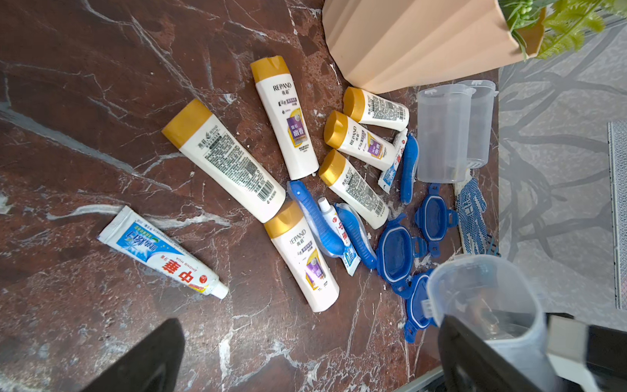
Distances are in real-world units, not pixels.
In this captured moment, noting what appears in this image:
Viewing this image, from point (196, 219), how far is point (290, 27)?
0.230m

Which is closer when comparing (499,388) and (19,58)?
(499,388)

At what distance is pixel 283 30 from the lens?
288mm

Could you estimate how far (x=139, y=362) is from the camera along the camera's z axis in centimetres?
7.4

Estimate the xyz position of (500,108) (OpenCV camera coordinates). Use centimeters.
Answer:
(56.9, -25.3, 78.0)

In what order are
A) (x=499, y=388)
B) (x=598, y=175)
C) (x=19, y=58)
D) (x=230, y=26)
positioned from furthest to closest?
(x=598, y=175)
(x=230, y=26)
(x=19, y=58)
(x=499, y=388)

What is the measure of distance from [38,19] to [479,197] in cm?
72.9

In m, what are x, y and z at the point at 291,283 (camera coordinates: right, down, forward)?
(-0.026, 0.093, 0.294)

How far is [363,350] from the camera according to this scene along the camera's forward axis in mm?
364

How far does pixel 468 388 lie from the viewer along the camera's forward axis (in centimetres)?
8.2

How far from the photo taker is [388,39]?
256mm

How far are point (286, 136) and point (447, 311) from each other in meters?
0.215

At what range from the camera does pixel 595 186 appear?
61.4cm

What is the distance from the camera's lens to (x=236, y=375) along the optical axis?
25.3cm

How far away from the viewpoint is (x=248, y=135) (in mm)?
262

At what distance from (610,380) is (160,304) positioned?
0.320 metres

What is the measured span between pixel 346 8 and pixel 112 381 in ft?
1.080

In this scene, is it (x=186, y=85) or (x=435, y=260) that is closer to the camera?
(x=186, y=85)

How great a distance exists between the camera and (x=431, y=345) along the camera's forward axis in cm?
47.5

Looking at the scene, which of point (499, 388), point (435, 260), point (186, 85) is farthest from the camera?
point (435, 260)

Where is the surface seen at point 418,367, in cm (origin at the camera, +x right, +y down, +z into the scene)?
(17.9, 27.2, 44.7)

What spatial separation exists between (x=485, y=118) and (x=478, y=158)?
71mm
